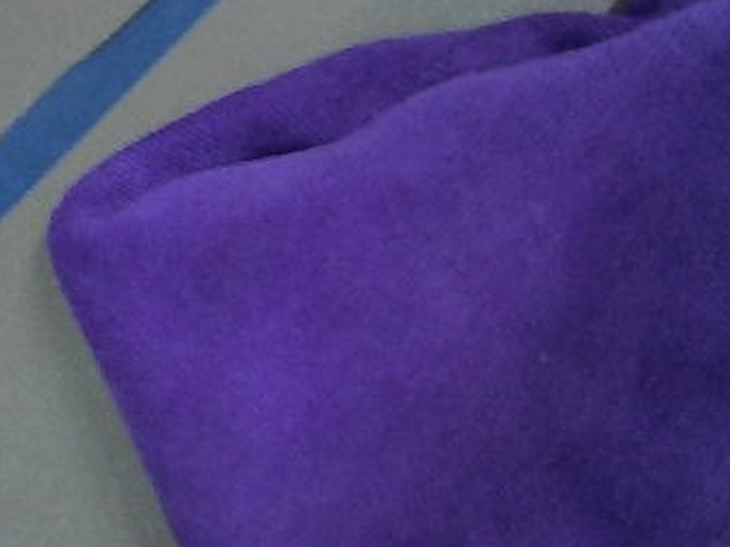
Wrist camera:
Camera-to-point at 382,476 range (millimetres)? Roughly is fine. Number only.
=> 153
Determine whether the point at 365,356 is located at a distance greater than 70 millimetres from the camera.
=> Yes.
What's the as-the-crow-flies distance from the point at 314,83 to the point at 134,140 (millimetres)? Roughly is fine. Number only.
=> 33
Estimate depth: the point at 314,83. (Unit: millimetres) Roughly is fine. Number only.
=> 169
